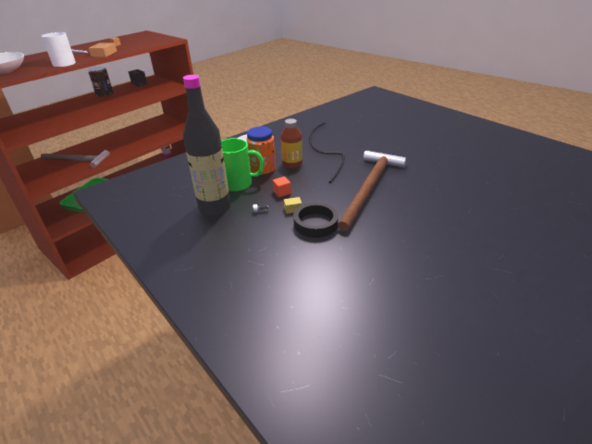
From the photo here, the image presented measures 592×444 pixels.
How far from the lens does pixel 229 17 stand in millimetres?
4488

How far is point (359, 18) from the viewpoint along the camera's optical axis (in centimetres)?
435.2

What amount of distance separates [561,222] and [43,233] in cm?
170.9

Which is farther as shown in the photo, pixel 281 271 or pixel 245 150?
pixel 245 150

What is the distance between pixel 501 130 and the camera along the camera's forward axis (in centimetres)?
123.9

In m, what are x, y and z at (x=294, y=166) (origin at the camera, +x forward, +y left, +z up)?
(1.089, 0.004, 0.149)

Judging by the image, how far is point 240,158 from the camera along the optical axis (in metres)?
0.959

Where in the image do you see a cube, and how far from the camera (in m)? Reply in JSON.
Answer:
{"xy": [281, 187], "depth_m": 0.960}

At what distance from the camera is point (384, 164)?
1050 millimetres

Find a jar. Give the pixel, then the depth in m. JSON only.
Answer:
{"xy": [264, 147], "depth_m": 1.012}

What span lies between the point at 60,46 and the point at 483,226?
145.6 centimetres

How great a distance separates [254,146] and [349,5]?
4.046 m

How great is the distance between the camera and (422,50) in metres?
4.060

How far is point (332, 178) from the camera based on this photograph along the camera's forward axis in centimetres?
102.6

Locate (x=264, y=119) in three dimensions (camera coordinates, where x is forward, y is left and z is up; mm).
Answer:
(3046, 242, 774)

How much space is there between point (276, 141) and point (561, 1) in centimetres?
324.3

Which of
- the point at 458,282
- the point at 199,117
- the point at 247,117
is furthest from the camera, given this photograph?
the point at 247,117

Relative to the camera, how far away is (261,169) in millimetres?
1000

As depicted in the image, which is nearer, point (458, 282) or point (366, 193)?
point (458, 282)
